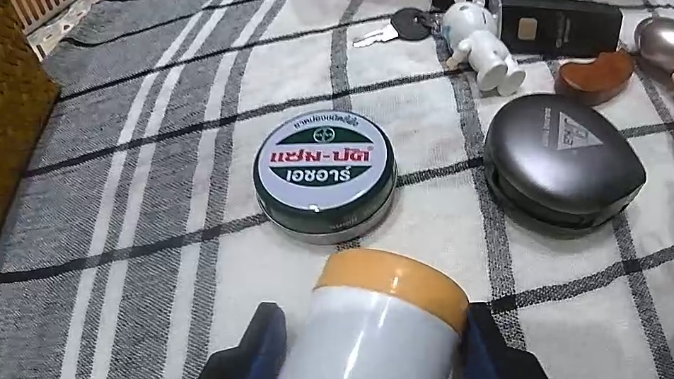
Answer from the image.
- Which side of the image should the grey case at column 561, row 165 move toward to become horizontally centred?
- Left
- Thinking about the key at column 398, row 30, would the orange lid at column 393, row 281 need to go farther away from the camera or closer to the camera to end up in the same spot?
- Farther
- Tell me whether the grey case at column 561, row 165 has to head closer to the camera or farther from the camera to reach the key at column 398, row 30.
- Farther
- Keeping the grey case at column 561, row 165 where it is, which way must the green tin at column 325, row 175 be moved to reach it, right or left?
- Right
